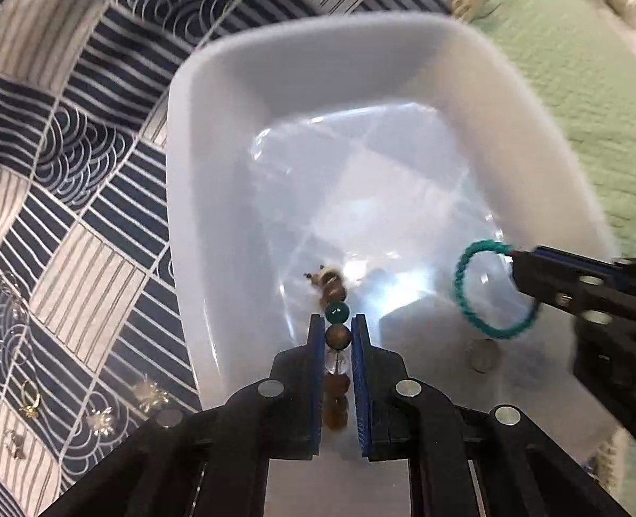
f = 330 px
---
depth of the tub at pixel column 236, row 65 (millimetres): 173
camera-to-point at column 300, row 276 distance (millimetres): 190
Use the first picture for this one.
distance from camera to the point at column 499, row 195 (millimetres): 196
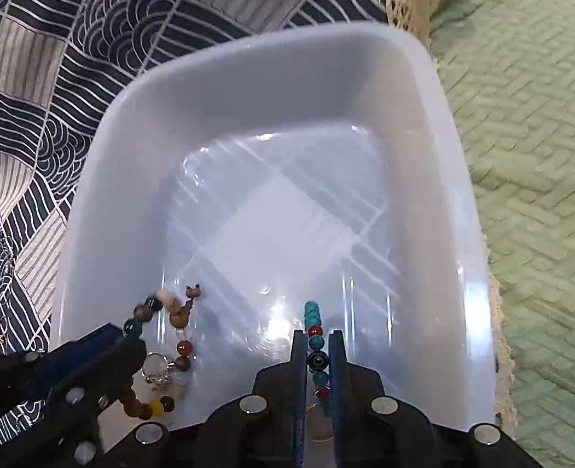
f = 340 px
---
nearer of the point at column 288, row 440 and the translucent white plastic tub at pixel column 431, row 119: point at column 288, row 440
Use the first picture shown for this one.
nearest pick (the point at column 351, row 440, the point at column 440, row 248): point at column 351, row 440
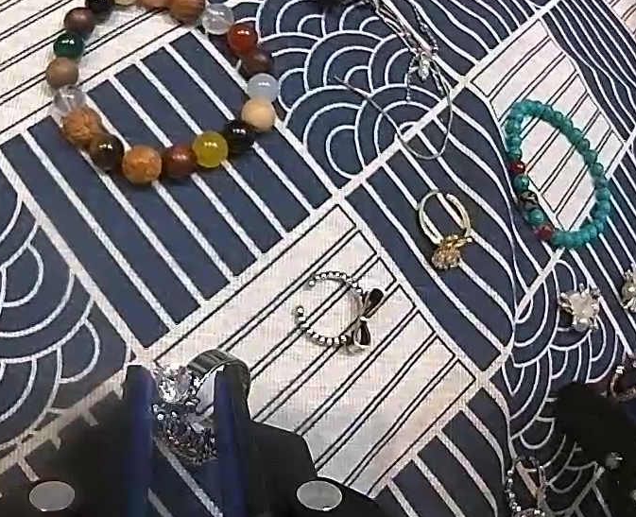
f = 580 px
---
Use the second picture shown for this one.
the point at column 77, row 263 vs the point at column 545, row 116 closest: point at column 545, row 116
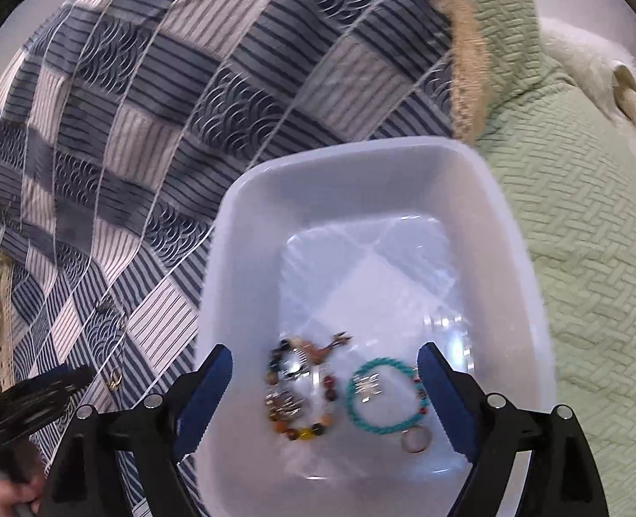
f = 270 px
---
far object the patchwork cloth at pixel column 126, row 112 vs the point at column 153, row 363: point at column 153, row 363
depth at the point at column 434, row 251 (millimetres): 220
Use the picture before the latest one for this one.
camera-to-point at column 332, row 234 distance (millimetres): 175
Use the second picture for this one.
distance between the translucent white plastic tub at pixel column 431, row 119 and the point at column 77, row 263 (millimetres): 200
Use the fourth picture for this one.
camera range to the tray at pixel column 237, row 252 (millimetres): 197
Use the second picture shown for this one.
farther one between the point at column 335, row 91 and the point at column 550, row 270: point at column 335, row 91
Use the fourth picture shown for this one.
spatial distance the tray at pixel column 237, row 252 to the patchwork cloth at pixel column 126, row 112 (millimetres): 175
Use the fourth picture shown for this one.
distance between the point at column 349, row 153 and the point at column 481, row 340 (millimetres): 177
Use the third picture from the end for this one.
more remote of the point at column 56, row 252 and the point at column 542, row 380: point at column 56, row 252
